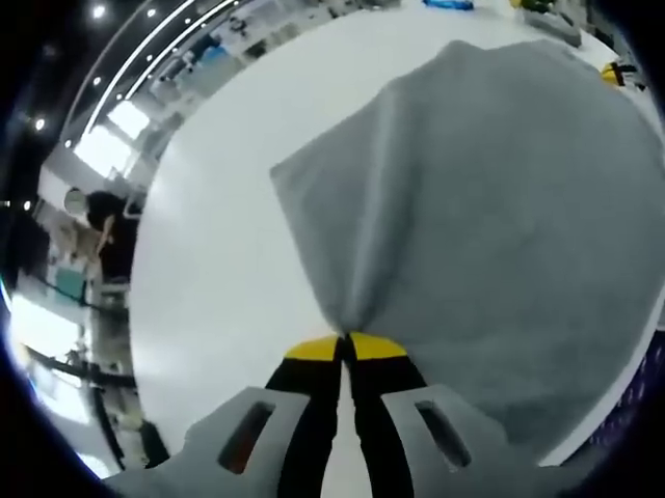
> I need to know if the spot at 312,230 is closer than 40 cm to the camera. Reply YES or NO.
YES
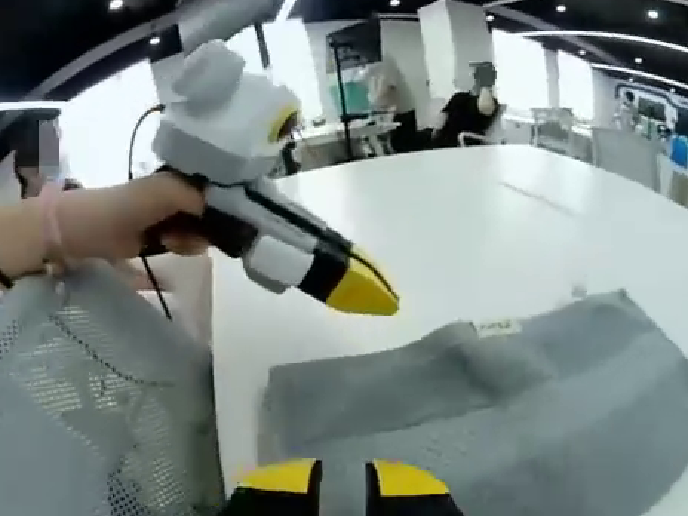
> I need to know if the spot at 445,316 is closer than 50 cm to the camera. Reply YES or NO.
YES
